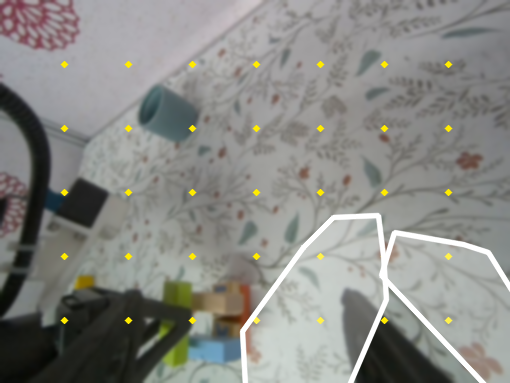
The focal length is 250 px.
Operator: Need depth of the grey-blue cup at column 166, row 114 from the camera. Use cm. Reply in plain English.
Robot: The depth of the grey-blue cup at column 166, row 114 is 40.4 cm.
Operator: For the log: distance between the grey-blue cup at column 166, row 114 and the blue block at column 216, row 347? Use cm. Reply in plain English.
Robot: From the grey-blue cup at column 166, row 114 to the blue block at column 216, row 347 it is 30.6 cm.
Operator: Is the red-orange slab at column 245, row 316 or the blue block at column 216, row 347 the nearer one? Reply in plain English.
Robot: Out of the red-orange slab at column 245, row 316 and the blue block at column 216, row 347, closest to the camera is the blue block.
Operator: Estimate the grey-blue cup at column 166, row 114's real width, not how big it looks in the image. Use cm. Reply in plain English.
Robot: To grasp the grey-blue cup at column 166, row 114, the gripper must open about 10.2 cm.
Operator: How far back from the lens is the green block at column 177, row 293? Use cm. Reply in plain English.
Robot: The camera is separated from the green block at column 177, row 293 by 23.1 cm.
